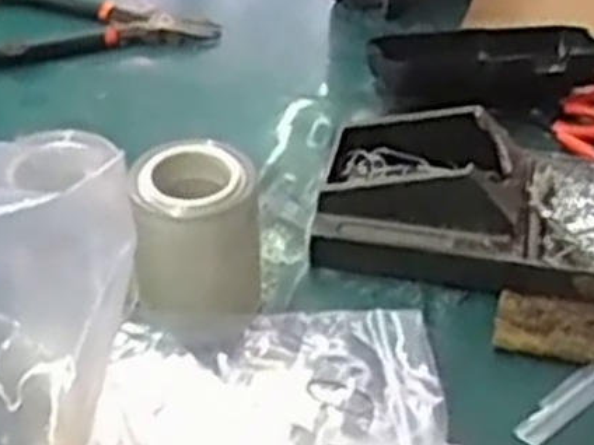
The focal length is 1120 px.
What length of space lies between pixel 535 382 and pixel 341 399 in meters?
0.08

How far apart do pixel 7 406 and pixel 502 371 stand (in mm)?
199

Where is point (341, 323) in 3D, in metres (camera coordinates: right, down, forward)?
(0.017, 0.038, 0.422)

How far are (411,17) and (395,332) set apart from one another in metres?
0.26

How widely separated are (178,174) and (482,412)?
0.473 feet

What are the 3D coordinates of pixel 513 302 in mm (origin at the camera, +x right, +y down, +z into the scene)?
(85, 32, 441)

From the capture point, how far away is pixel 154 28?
59.4 cm

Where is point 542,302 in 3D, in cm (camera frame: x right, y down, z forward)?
(9.6, 3.2, 44.2)

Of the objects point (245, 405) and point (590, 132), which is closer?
point (245, 405)

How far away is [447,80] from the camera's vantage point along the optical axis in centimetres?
52.6

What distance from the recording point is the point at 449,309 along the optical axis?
0.45m

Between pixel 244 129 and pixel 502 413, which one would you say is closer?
pixel 502 413

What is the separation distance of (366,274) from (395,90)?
113mm

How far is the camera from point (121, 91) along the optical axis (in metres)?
0.56

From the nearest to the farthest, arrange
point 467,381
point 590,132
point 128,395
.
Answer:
point 128,395 → point 467,381 → point 590,132

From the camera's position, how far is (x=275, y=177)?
0.51 metres

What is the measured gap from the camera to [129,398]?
37.6 cm

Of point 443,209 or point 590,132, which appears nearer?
point 443,209

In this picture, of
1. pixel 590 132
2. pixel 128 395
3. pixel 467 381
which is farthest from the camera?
pixel 590 132

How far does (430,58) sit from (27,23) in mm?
221

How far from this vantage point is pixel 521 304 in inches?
17.36

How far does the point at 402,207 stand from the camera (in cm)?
45.5

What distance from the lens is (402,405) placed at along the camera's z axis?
0.39 m
